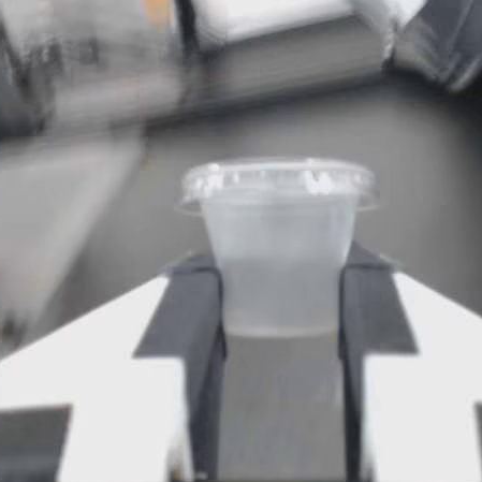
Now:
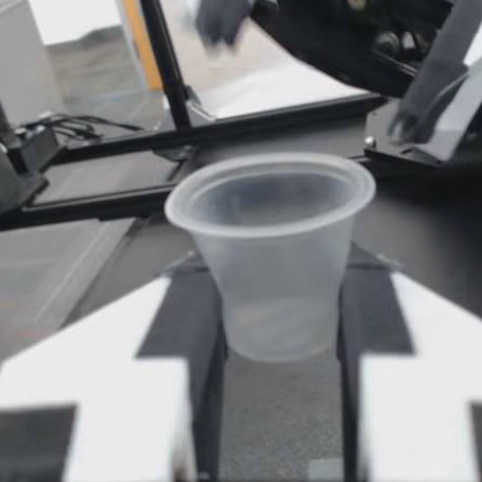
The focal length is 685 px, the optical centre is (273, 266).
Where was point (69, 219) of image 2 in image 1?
[80, 143]
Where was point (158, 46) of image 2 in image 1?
out of view
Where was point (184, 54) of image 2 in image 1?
out of view
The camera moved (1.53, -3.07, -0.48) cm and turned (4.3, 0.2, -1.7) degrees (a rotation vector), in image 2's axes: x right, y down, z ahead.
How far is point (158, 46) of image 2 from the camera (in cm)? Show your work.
Match in image 1: out of view, so can't triangulate
Depth ≈ 76.9 cm
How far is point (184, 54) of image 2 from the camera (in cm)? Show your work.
Match in image 1: out of view, so can't triangulate
Depth ≈ 81.5 cm
